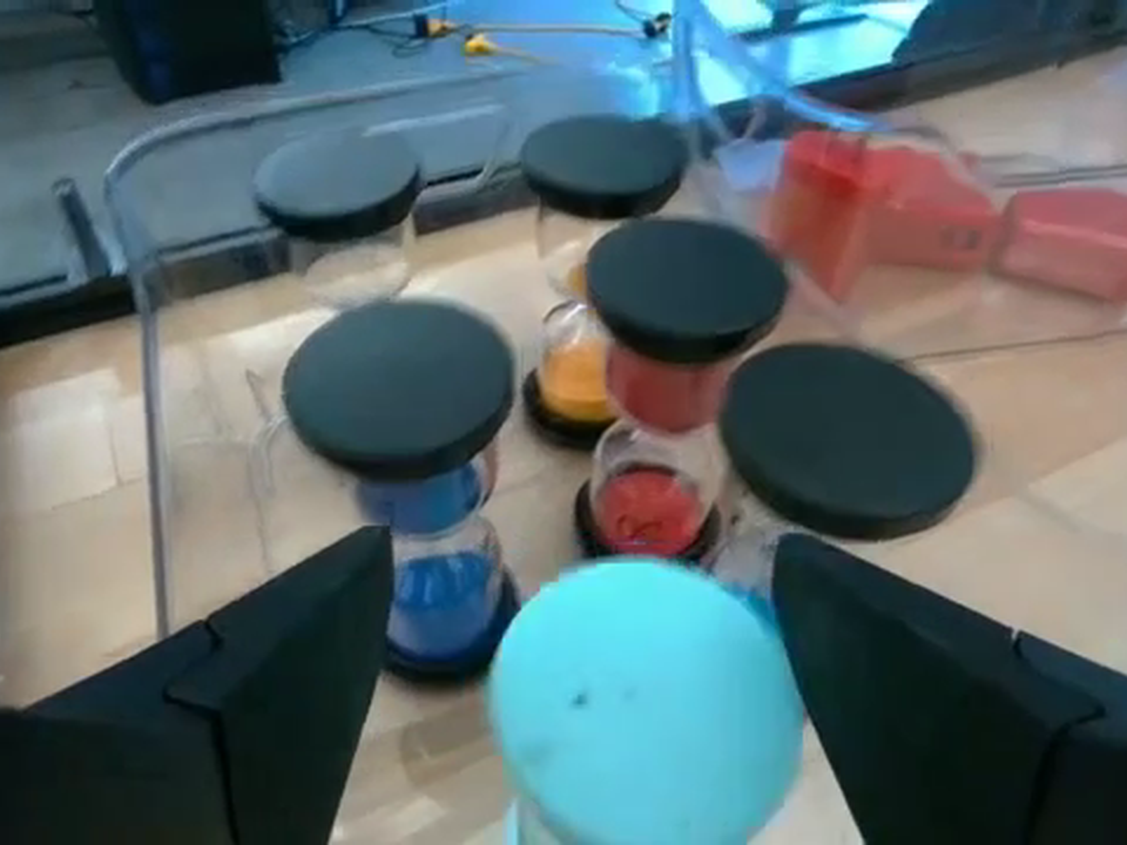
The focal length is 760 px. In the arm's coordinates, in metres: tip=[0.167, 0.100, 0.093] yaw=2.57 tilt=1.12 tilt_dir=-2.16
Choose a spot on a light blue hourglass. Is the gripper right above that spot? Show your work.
Light blue hourglass: at (646, 688)
Going straight down, the gripper lands at: (571, 607)
Gap right in the image ≈ 0.010 m
Gap up in the image ≈ -0.014 m
Image right, in the arm's axes = (cos(yaw), sin(yaw)) = (cos(2.57), sin(2.57)) = (-0.841, 0.541)
Image up, in the arm's axes = (-sin(yaw), cos(yaw)) = (-0.541, -0.841)
Move = gap right * image right + gap up * image up = 0.010 * (-0.841, 0.541) + (-0.014) * (-0.541, -0.841) = (-0.001, 0.017) m
Target = tip + move = (0.167, 0.100) + (-0.001, 0.017) = (0.166, 0.117) m
Length of the move = sqrt((-0.001)^2 + 0.017^2) = 0.017 m
Lined up (within 0.02 m)? 0.017 < 0.02, so yes
